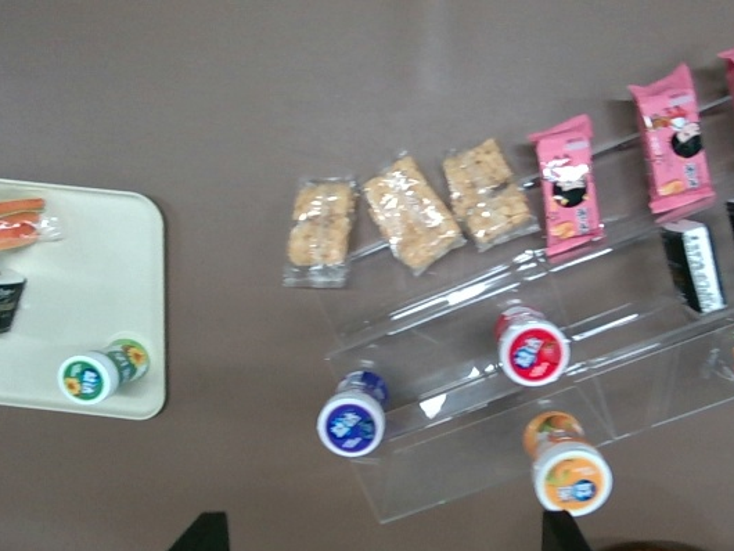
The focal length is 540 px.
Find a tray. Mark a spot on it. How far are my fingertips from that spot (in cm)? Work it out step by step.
Where the fingertips would meet: pixel (390, 516), depth ≈ 15.5 cm
Tray: pixel (96, 290), depth ≈ 61.5 cm
Ahead = object depth - fingertip depth = 61.5 - 15.5 = 46.0 cm
Right of the fingertips ≈ -37.2 cm
Down from the fingertips ≈ -10.3 cm
Straight-line distance = √(ahead² + right² + down²) = √(46.0² + (-37.2)² + (-10.3)²) = 60.0 cm
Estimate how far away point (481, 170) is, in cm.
54.2
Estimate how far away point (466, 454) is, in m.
0.635
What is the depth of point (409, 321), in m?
0.604
